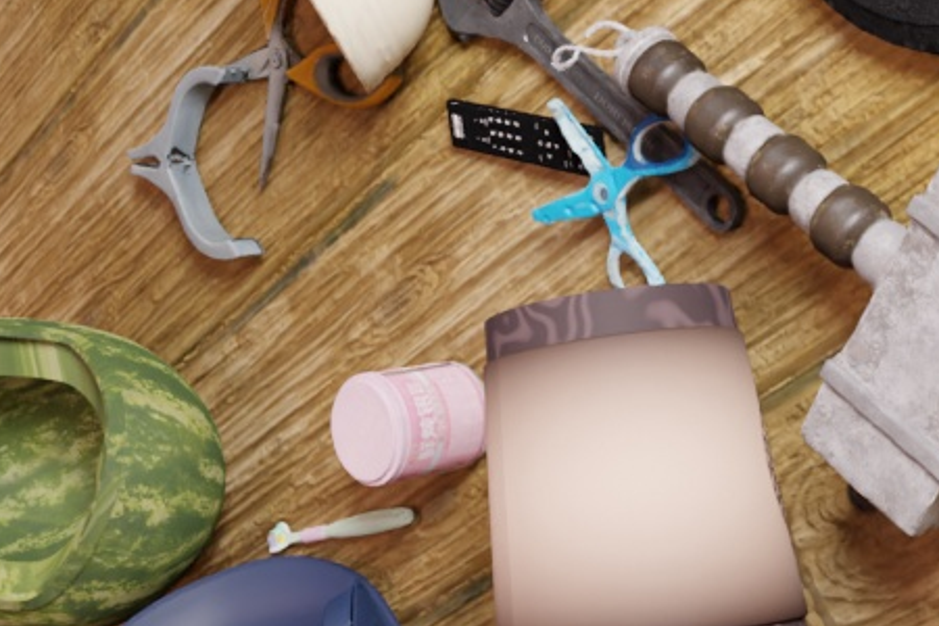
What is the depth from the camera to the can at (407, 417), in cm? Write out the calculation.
Opposite edges: (330, 423), (484, 423)
True span across the line of sight ≈ 9.3 cm
Span in the image = 484 - 330 = 154 px
Focal length ≈ 1910 px
Depth = focal length * true span / span in the image = 1910 * 9.3 / 154 = 115.3 cm
